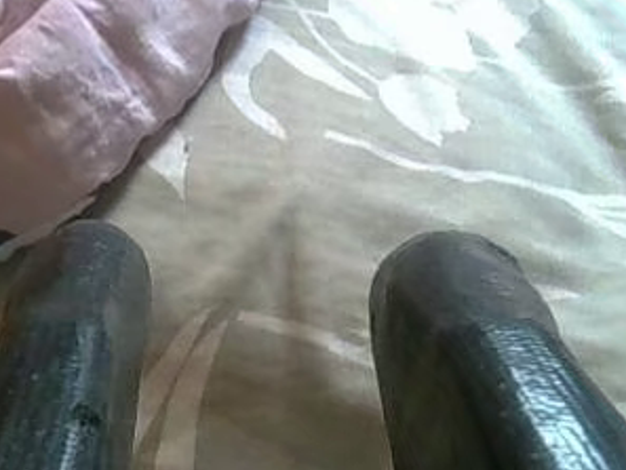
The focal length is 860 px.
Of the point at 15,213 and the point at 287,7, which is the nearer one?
the point at 15,213

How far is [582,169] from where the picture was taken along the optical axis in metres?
0.268

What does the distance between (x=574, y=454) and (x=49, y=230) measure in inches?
6.66

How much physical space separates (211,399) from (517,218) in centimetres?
10.2

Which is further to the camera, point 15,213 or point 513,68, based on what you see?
point 513,68

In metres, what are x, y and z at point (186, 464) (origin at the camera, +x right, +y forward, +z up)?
(-0.032, 0.208, -0.057)

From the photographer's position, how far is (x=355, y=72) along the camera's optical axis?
267mm

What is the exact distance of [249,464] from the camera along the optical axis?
210 mm

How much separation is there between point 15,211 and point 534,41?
19.0 centimetres

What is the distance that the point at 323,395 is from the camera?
0.212 metres

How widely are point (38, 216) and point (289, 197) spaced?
6.8cm

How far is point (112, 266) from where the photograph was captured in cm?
9.7

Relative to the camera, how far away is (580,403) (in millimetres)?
66

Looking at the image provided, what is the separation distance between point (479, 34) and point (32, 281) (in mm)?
233

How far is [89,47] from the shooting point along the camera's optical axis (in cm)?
20.4

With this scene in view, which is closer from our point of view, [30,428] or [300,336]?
[30,428]

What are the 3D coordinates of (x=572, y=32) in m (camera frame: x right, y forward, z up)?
(0.089, 0.311, 0.071)

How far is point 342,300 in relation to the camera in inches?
8.69

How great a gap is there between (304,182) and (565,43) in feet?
0.409

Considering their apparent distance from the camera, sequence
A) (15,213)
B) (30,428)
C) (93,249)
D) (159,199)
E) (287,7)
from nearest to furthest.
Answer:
(30,428)
(93,249)
(15,213)
(159,199)
(287,7)

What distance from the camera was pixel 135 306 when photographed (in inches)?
4.01

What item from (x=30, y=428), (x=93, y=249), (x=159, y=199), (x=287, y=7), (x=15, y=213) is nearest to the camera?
(x=30, y=428)

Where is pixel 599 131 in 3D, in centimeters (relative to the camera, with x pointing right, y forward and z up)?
(8.9, 28.1, 3.2)
